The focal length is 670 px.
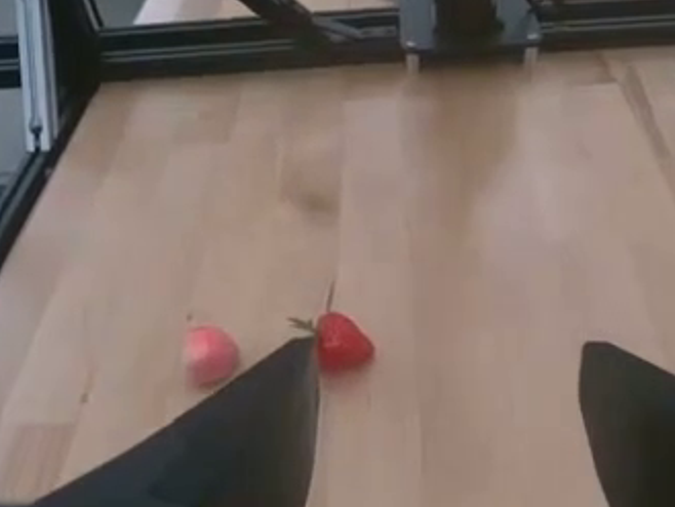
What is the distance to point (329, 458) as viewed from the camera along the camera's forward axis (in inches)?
13.40

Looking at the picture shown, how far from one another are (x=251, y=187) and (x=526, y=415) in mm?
270

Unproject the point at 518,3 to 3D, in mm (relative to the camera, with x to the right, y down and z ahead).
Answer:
(168, -232, 608)

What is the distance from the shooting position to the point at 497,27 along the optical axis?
1.942 ft

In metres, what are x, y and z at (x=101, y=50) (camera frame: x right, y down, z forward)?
(-0.221, -0.192, 0.653)

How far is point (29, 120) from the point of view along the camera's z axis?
584 millimetres

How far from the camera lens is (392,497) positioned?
321mm

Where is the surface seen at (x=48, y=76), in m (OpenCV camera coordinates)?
(-0.243, -0.149, 0.589)

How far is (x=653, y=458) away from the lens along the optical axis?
7.7cm

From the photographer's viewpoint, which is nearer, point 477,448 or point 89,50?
point 477,448

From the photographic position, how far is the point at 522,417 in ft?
1.126

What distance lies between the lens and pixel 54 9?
0.604m

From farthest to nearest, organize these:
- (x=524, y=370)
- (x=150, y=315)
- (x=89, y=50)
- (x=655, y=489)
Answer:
(x=89, y=50) → (x=150, y=315) → (x=524, y=370) → (x=655, y=489)

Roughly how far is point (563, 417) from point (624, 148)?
9.85 inches

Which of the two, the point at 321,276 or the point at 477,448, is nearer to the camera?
the point at 477,448

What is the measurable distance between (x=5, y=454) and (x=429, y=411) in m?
0.228

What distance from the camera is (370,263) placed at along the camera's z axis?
1.437ft

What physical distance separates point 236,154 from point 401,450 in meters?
0.295

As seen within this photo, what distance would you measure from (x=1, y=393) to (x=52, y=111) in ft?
0.924

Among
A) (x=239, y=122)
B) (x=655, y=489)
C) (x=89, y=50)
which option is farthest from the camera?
(x=89, y=50)

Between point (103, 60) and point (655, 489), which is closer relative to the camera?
point (655, 489)

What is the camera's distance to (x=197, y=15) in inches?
28.53

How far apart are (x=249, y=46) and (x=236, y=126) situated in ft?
0.334
